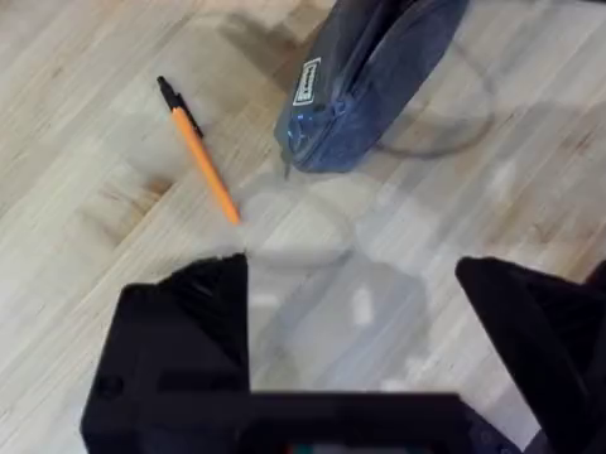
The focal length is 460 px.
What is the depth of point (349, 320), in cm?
38.1
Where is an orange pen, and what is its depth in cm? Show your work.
Pixel: (181, 114)
Opposite edges: (161, 77), (239, 222)
Apparent span = √((239 - 161)² + (222 - 77)²) = 165 px
Real span ≈ 14.5 cm
Distance = focal length · real span / apparent span = 460 · 14.5 / 165 = 40.4 cm
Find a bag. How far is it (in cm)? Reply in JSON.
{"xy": [383, 42], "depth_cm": 31.5}
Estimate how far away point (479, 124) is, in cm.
40.2
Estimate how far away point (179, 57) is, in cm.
40.8
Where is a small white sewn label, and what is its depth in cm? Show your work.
Pixel: (304, 96)
Opposite edges: (302, 105), (310, 60)
Apparent span = √((310 - 302)² + (105 - 60)²) = 46 px
Real span ≈ 3.7 cm
Distance = focal length · real span / apparent span = 460 · 3.7 / 46 = 37.0 cm
